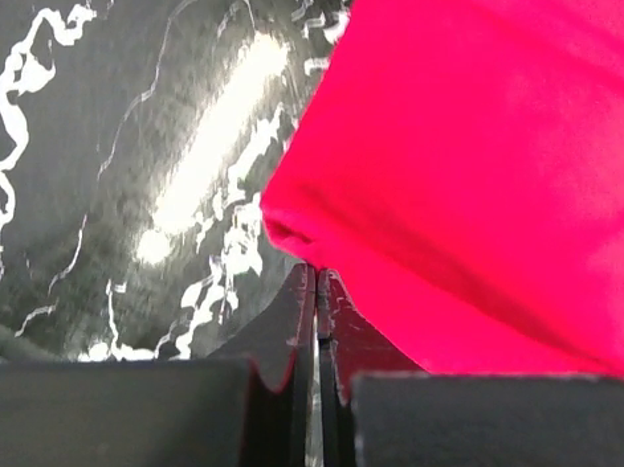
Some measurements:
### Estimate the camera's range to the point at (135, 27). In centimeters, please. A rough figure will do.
25 centimeters

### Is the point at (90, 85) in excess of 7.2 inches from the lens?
yes

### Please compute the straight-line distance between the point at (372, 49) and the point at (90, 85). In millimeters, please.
141 millimeters

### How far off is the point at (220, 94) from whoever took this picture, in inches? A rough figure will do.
10 inches

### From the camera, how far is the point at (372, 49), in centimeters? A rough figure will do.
23 centimeters

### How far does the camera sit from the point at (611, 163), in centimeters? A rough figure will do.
24 centimeters

